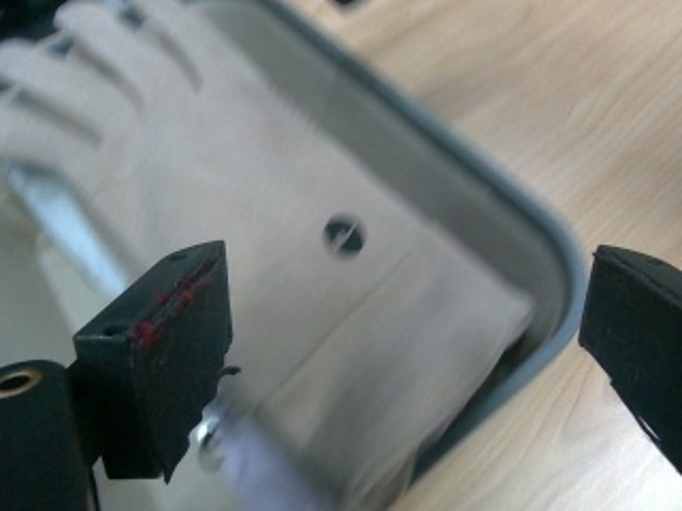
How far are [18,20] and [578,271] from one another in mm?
1934

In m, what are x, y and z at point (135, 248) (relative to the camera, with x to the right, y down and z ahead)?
(-0.074, -0.003, 0.170)

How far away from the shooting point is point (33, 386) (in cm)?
6.2

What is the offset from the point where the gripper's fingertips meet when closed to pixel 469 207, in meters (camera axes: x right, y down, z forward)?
(0.037, -0.027, 0.071)

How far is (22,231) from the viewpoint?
27.8cm

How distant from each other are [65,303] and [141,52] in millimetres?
148

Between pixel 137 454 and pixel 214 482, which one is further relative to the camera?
pixel 214 482

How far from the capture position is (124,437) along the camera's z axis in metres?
0.068

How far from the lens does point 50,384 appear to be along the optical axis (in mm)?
63

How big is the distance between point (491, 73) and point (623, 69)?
0.091 m

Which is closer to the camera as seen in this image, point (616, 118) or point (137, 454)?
point (137, 454)

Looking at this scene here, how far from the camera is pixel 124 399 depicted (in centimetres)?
6.6

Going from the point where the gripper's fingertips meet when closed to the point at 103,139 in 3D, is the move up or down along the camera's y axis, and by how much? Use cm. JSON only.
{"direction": "up", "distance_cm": 5.3}

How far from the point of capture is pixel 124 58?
199mm

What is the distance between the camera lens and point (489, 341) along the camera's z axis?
149mm

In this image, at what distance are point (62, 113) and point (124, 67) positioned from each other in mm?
31

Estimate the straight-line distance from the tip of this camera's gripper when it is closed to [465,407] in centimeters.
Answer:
6.0

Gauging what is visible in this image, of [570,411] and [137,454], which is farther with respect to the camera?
[570,411]

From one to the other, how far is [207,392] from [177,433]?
0.011 metres

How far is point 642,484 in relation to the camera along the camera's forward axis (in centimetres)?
18.9

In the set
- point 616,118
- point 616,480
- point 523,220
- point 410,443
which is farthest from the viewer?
point 616,118

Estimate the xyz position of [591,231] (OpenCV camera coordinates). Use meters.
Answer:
(0.142, -0.014, 0.253)

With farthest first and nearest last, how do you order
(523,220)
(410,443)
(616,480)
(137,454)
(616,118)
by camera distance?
(616,118) → (616,480) → (523,220) → (410,443) → (137,454)

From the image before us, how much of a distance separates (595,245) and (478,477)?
14.0 cm

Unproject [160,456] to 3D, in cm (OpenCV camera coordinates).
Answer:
(-2.7, 3.0, 7.0)

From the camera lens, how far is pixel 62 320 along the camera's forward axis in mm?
257

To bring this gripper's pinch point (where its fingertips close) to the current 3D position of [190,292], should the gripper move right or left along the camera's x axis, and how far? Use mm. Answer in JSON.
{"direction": "left", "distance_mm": 41}
